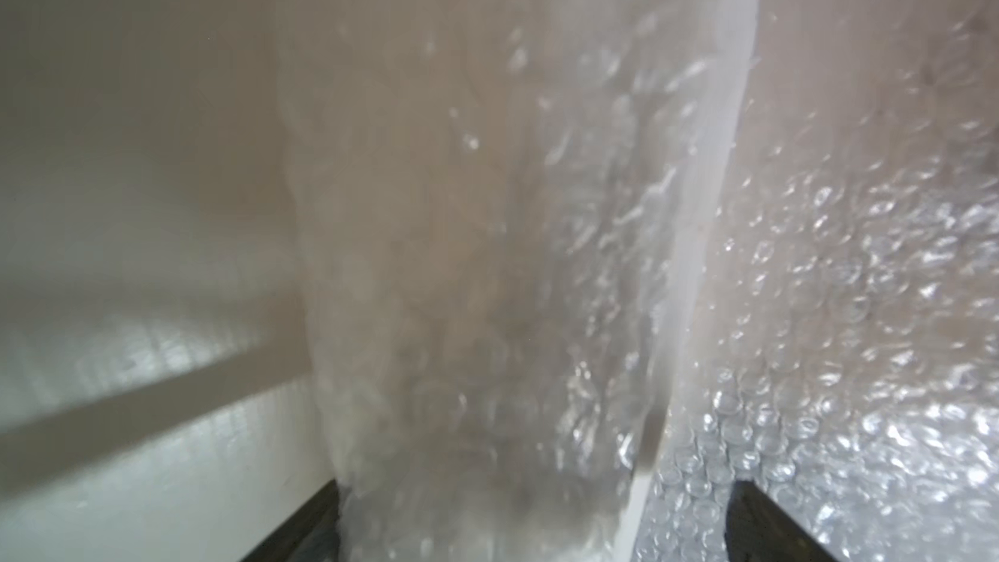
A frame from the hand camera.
1. How far must the arm move sideways so the gripper is aligned with the bubble wrap located at x=901, y=383? Answer in a sentence.
The off-center distance of the bubble wrap located at x=901, y=383 from the gripper centerline is 9.1 centimetres right.
2. Along the approach direction, how far is the bubble wrap located at x=901, y=383 past the fingertips? Answer in a sentence.
The fingertips would come level with the bubble wrap located at x=901, y=383 after a forward move of 1.6 centimetres.
3. In the image seen by the wrist camera, must the arm shift upward or downward to aim at the bubble wrap located at x=901, y=383? Answer in a sentence.
In the wrist camera image, pointing straight at the bubble wrap located at x=901, y=383 requires the gripper to move up.
